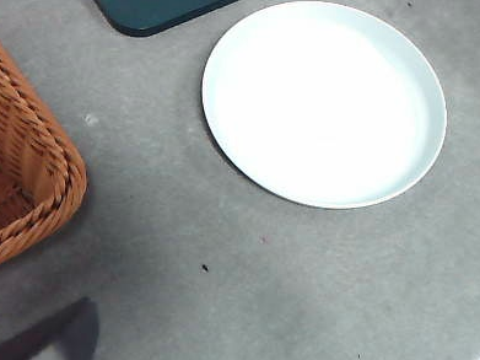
Q1. Reading the photo right to left like a line of Arabic text, do you come to the basket at 31,162 after or before the photo's centre?
A1. After

Q2. Which side of the image is free of the plate at 323,101, left or right?
A2. Left

